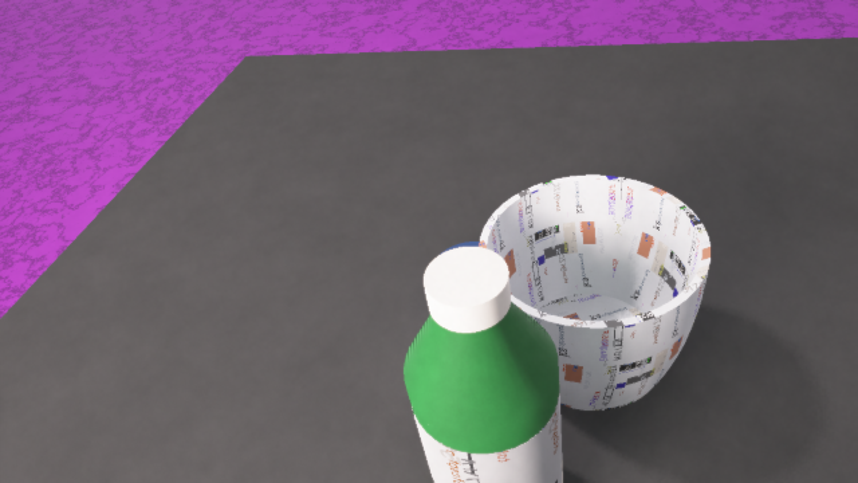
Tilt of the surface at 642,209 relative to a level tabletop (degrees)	88
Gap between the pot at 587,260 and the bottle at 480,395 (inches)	0.8
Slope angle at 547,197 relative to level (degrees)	89
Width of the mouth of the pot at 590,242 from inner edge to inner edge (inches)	4.2
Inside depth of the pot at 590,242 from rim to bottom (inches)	3.3
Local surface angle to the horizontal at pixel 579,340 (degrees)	89
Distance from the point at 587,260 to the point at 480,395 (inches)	7.9
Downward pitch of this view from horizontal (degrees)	41
